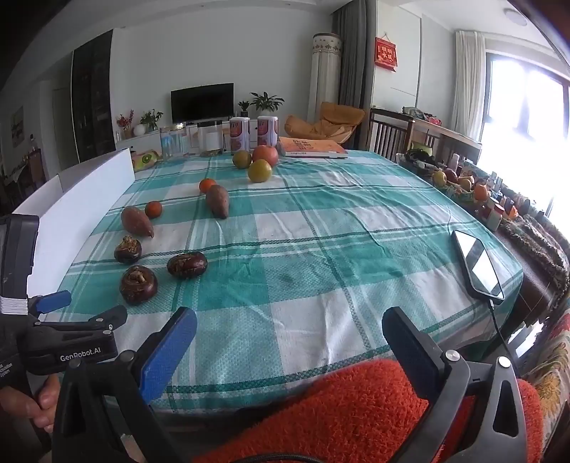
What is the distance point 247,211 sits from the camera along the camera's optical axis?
347mm

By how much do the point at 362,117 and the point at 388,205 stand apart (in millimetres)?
2080

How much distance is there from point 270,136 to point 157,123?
269.7cm

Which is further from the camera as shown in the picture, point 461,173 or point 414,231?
point 461,173

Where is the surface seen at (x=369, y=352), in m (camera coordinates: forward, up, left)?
(0.166, -0.094, -0.071)

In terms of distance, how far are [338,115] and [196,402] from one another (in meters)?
2.569

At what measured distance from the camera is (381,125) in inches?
76.22

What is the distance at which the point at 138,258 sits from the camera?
0.234 meters

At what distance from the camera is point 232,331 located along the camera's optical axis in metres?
0.178

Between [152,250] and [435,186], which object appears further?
[435,186]

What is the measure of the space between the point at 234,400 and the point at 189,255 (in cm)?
15.2

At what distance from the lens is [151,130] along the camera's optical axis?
2.230 meters

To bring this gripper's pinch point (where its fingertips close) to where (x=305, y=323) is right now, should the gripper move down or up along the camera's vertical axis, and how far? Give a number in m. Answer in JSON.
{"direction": "down", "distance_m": 0.034}

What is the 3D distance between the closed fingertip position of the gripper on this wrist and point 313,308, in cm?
8.1

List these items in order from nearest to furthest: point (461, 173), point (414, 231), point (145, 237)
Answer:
point (145, 237) < point (414, 231) < point (461, 173)

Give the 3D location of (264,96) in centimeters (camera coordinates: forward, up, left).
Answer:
(238.7, 194.6, 31.9)

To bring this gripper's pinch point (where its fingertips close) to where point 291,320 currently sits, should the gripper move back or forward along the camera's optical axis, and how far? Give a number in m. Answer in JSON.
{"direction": "forward", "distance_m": 0.062}

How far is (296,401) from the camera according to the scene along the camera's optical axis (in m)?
0.132

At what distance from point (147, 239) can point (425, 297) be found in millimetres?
378

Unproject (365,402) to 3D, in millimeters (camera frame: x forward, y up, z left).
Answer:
(113, -106, -52)

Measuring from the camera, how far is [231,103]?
2.354m

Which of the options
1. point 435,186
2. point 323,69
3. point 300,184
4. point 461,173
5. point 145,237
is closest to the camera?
point 145,237

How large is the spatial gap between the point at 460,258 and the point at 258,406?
0.334 m

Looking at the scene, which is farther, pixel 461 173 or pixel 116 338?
pixel 461 173

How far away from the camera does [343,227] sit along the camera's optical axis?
0.320 metres

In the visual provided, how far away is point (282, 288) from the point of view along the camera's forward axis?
222 millimetres

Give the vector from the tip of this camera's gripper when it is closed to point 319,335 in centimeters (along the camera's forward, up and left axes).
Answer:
(5.0, -4.2, -2.6)
